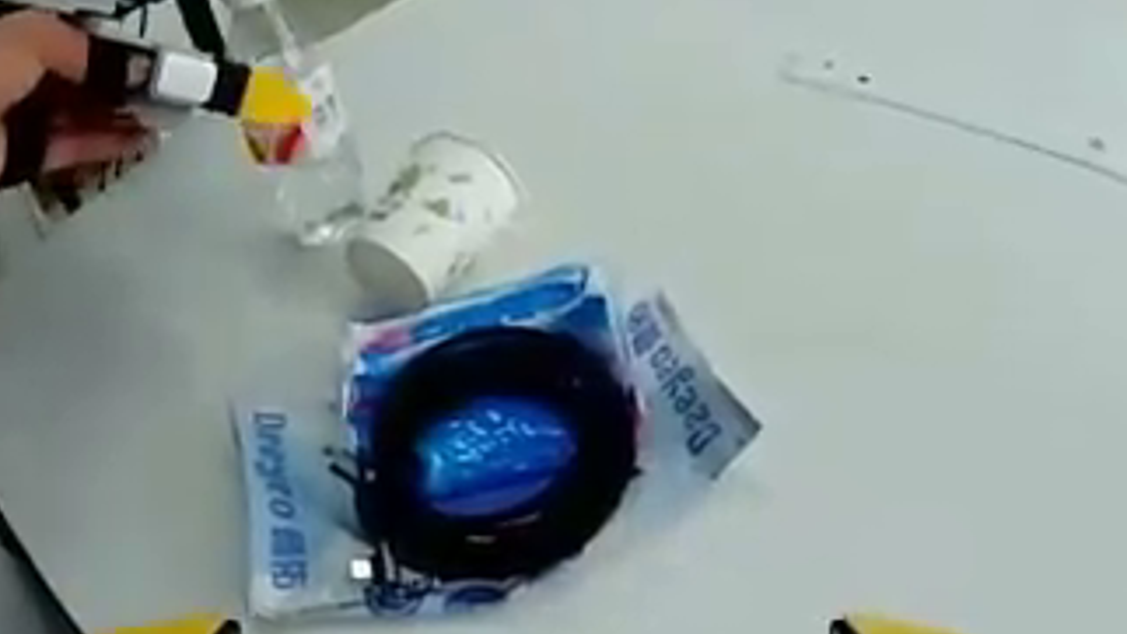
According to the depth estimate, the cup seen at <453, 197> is 37.0 centimeters from the camera.
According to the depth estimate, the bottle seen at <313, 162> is 41.0 centimeters from the camera.
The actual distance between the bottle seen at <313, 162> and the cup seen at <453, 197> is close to 9.8 centimeters.
